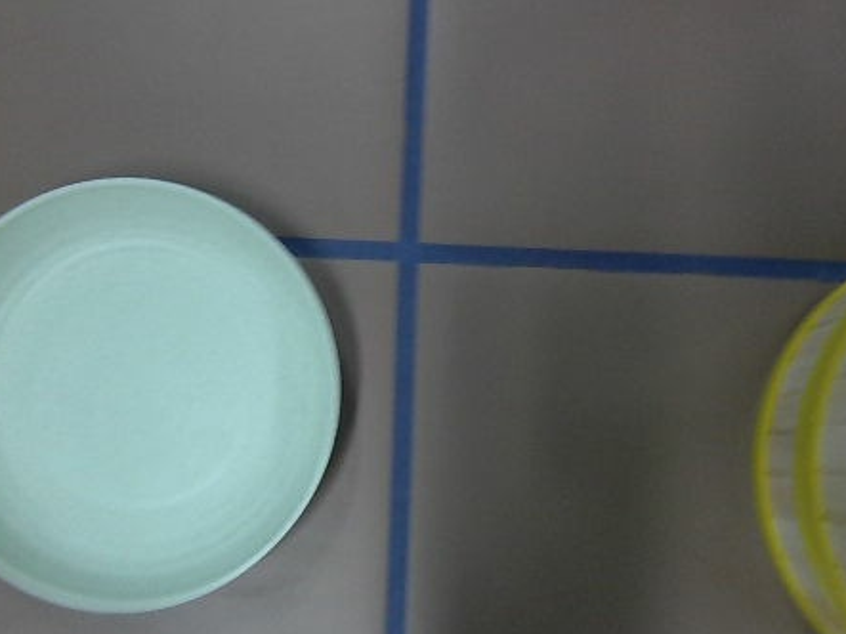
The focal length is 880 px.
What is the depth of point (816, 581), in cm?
35.7
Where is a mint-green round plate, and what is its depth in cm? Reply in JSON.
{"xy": [123, 398], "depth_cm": 42.9}
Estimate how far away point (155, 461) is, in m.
0.426
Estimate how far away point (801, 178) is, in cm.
42.6
